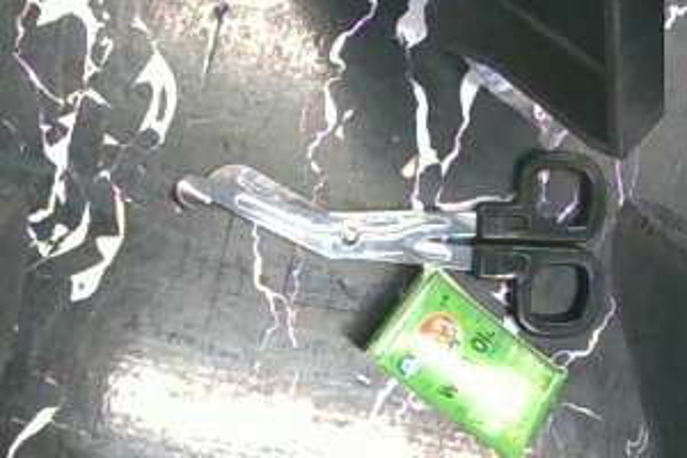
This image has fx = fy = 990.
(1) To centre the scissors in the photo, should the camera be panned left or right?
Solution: right
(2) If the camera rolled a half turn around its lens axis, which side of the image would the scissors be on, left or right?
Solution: left
